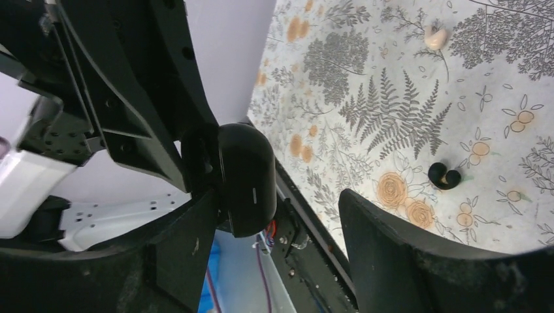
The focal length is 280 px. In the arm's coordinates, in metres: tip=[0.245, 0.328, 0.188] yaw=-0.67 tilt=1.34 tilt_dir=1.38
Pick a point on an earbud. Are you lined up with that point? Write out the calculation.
Earbud: pixel (445, 178)
Where the gripper would land, going straight down: (278, 194)
Error right in the picture ~ -0.023 m (measured parallel to the ground, though from here the point appears right of the landing spot)
Error up in the picture ~ 0.018 m
Picture right, in the arm's axes = (cos(yaw), sin(yaw)) = (cos(-0.67), sin(-0.67)) = (0.784, -0.621)
Picture up, in the arm's axes = (-sin(yaw), cos(yaw)) = (0.621, 0.784)
Move = error right * picture right + error up * picture up = -0.023 * (0.784, -0.621) + 0.018 * (0.621, 0.784) = (-0.007, 0.028) m
New position = tip + move = (0.245, 0.328) + (-0.007, 0.028) = (0.238, 0.356) m
Length of the move = sqrt((-0.007)**2 + 0.028**2) = 0.029 m
Lined up (within 0.02 m)? 0.029 >= 0.02, so no
